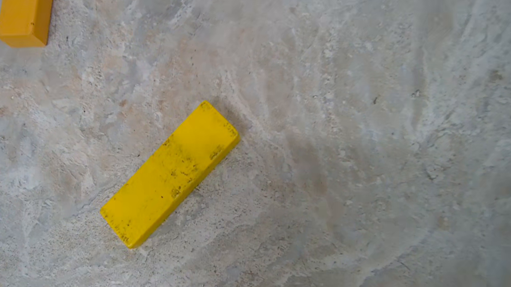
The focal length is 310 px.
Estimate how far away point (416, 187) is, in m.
0.17
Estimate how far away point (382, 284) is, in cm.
16.9
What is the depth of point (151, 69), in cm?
20.9
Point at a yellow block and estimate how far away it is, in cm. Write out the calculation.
Location: (204, 138)
Opposite edges: (115, 232), (224, 117)
Apparent size = √((224 − 115)² + (232 − 117)²) = 158 px
True size ≈ 9.1 cm
Depth = focal length × true size ÷ apparent size = 310 × 9.1 ÷ 158 = 17.9 cm
